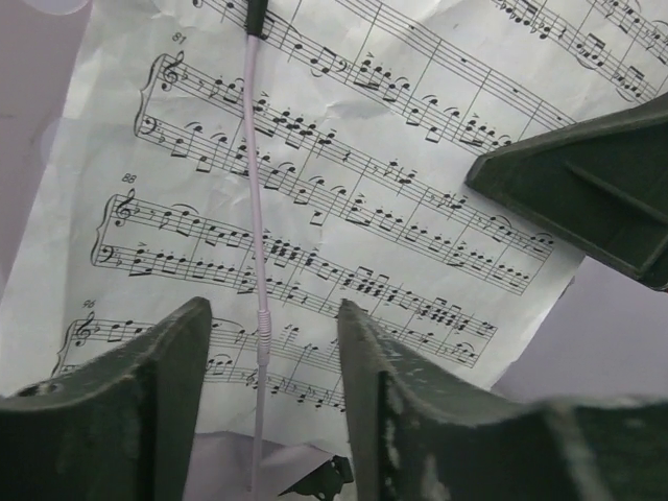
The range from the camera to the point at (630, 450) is 3.3 centimeters.
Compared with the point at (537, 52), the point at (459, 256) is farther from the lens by 2.9 centimeters.
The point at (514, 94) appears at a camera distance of 16.8 centimeters.
